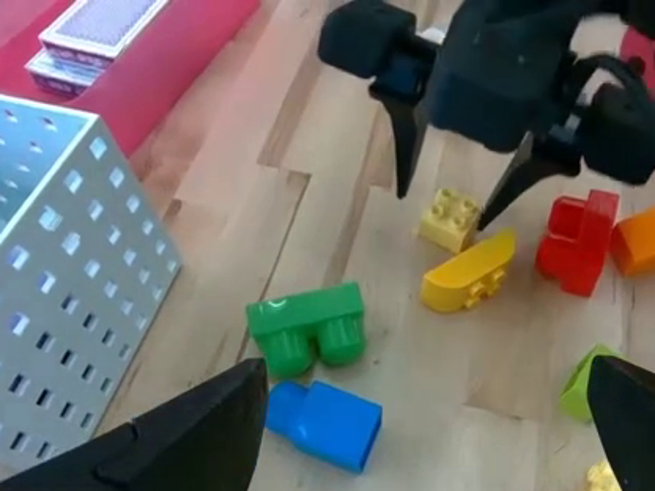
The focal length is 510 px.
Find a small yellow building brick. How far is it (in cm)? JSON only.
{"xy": [451, 214], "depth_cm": 33.0}
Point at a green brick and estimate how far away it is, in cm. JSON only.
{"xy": [314, 317], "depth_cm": 27.9}
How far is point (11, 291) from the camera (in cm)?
19.7
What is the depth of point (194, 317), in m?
0.310
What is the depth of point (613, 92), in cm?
26.9
